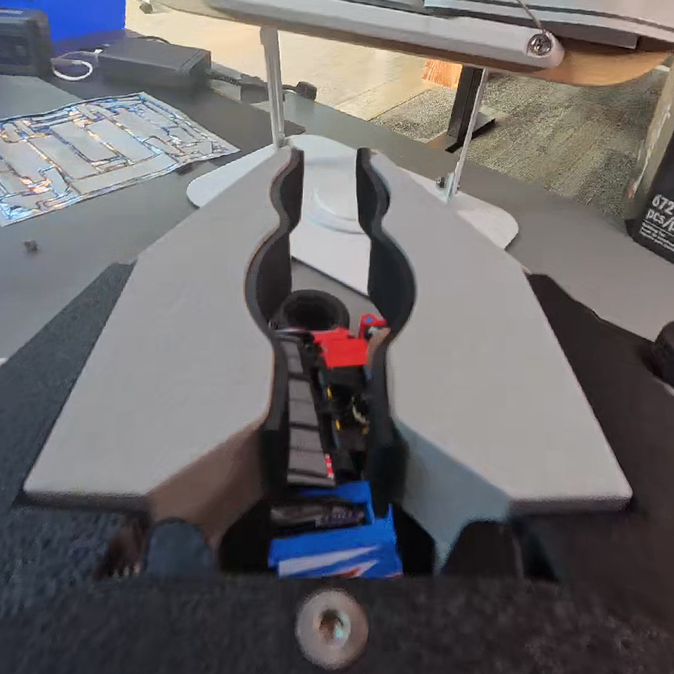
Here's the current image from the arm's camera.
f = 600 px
(1) What's the range from the camera to pixel (81, 281)?
Solution: 37 centimetres
(2) i need the depth for pixel (409, 388)
Solution: 8 centimetres
(3) Compare the depth of pixel (372, 275) and pixel (414, 534); which is closer to the camera?
Solution: pixel (372, 275)
(4) Depth of pixel (613, 472) from the viewer?
Solution: 7 centimetres
(5) What's the depth of pixel (638, 558) in this frame?
Solution: 6 centimetres
(6) Say the depth of pixel (149, 513).
Solution: 7 centimetres
(7) Using depth, how far is pixel (81, 281) from pixel (414, 534)?
Solution: 25 centimetres
